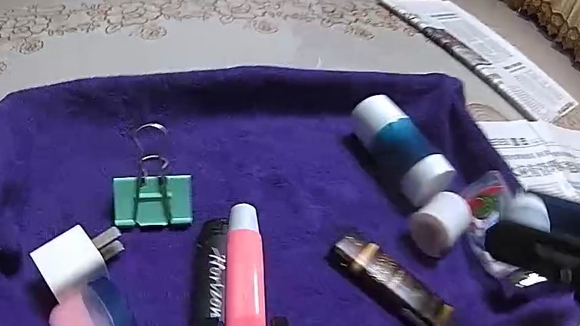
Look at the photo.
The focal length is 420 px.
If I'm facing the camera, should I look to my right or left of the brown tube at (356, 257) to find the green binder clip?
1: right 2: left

1

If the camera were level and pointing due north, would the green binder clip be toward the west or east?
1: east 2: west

2

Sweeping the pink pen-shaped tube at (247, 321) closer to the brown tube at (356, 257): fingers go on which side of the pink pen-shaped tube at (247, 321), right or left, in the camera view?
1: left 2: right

1

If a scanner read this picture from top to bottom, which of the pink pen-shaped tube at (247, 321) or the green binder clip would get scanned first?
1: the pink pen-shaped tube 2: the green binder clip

2

